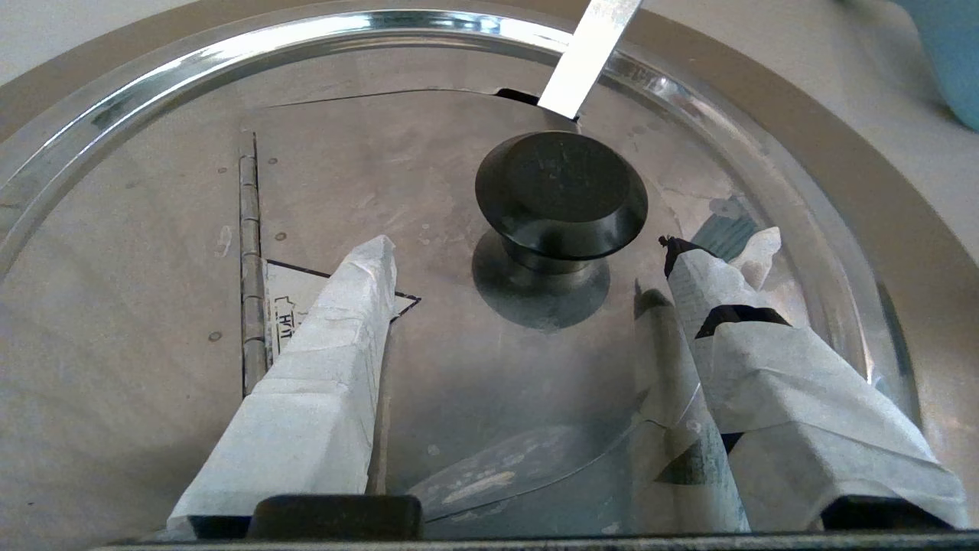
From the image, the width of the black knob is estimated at 0.040 m.
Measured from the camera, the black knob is 0.119 m away.
